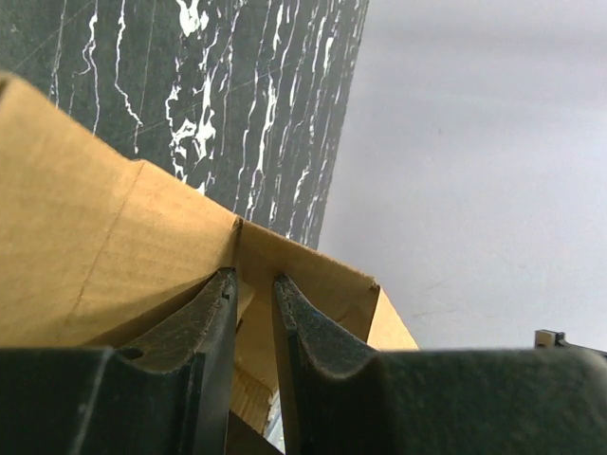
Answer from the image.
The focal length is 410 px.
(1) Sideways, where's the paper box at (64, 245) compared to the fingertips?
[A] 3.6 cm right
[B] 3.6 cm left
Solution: [B]
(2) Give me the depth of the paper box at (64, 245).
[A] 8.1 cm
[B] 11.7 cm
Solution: [A]
